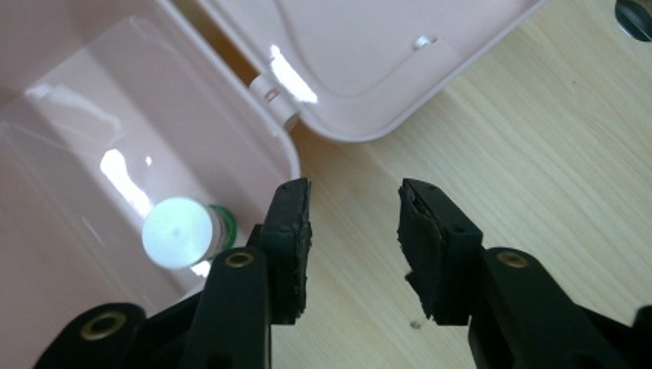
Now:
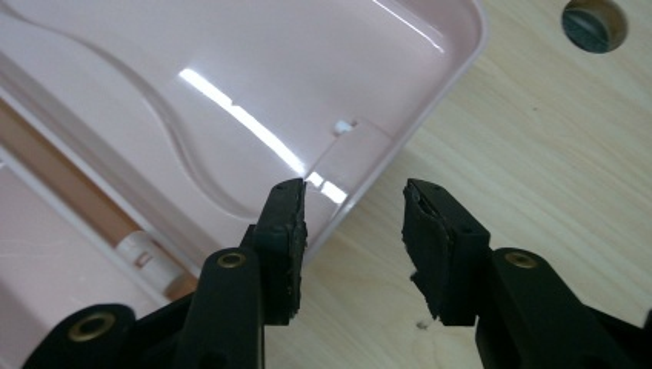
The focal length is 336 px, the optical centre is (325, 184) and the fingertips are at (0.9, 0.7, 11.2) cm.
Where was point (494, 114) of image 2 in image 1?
[535, 80]
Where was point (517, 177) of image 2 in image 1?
[546, 140]
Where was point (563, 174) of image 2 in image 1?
[588, 144]
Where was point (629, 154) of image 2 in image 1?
[650, 137]
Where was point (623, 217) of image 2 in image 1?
[633, 190]
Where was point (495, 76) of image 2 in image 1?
[543, 46]
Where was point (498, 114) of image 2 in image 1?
[539, 81]
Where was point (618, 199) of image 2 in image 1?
[633, 174]
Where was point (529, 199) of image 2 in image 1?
[554, 161]
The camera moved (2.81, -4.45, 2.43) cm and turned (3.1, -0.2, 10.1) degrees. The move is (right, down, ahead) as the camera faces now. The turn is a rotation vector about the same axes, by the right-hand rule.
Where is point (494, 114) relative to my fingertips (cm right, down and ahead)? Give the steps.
In image 1: (535, 80)
Lens distortion: small
Without the rotation = (535, 80) rotated by (-3.1, 0.2, -10.1) degrees = (513, 65)
Shift in y = 65 − 114 = -49 px
Pixels from centre = 65 − 184 = -119 px
Depth = (focal length × move down − pixels from centre × move ahead) / shift = (336 × (-4.45) − (-119) × 2.43) / (-49) = (-1495.2 − (-289.17)) / (-49) = -1206.03 / (-49) = 24.6 cm
Right of the camera = (x − centre x) × depth / focal length = (494 − 325) × 24.6 / 336 = 12.4 cm
Down from the camera = (y − centre y) × depth / focal length = (114 − 184) × 24.6 / 336 = -5.1 cm
Offset = (right, down, depth) − fingertips = (12.4, -5.1, 24.6) − (0.9, 0.7, 11.2) = (11.5, -5.8, 13.4) cm
If I closed now, would that point be between the fingertips? no
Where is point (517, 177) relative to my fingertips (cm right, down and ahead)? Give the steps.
In image 1: (546, 140)
Lens distortion: small
Without the rotation = (546, 140) rotated by (-3.1, 0.2, -10.1) degrees = (536, 120)
Shift in y = 120 − 177 = -57 px
Pixels from centre = 120 − 184 = -64 px
Depth = (focal length × move down − pixels from centre × move ahead) / shift = (336 × (-4.45) − (-64) × 2.43) / (-57) = (-1495.2 − (-155.52)) / (-57) = -1339.68 / (-57) = 23.5 cm
Right of the camera ≈ 13.6 cm
Down from the camera ≈ -0.5 cm
Offset = (right, down, depth) − fingertips = (13.6, -0.5, 23.5) − (0.9, 0.7, 11.2) = (12.7, -1.2, 12.3) cm
If I closed now, would that point be between the fingertips? no
